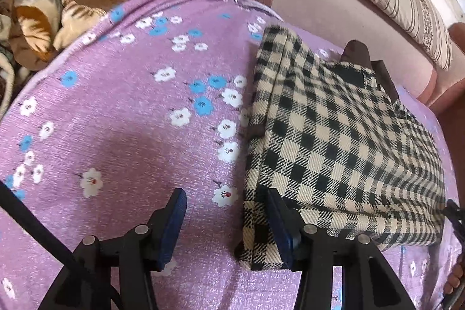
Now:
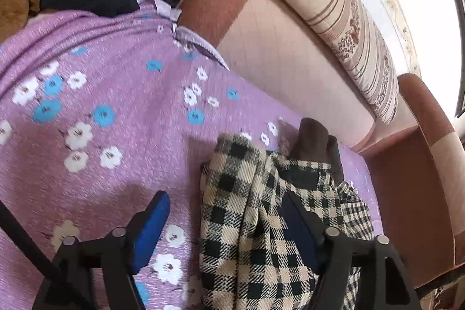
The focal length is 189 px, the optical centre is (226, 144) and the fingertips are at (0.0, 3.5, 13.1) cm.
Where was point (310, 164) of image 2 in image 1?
[353, 65]
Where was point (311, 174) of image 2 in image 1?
[355, 73]
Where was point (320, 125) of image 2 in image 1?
[359, 42]
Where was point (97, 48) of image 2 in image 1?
[185, 7]
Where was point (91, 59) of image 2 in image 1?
[182, 11]
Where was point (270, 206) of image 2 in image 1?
[311, 75]
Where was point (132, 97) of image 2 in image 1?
[213, 27]
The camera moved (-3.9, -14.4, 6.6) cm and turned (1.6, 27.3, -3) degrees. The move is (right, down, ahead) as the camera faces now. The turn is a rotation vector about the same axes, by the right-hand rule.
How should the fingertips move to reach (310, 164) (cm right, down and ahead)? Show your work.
In image 1: (353, 65)
Lens distortion: too large to triangulate
Depth ≈ 25.2 cm
Right of the camera ≈ 12.1 cm
Down from the camera ≈ 2.8 cm
Offset = (right, down, depth) − fingertips = (12.1, 2.8, 25.2) − (0.0, 3.5, 13.1) = (12.1, -0.7, 12.1) cm
Is that point where the fingertips would close? no
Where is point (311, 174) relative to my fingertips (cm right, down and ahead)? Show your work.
In image 1: (355, 73)
Lens distortion: too large to triangulate
Depth ≈ 25.0 cm
Right of the camera ≈ 12.2 cm
Down from the camera ≈ 4.2 cm
Offset = (right, down, depth) − fingertips = (12.2, 4.2, 25.0) − (0.0, 3.5, 13.1) = (12.2, 0.7, 11.9) cm
Is that point where the fingertips would close? no
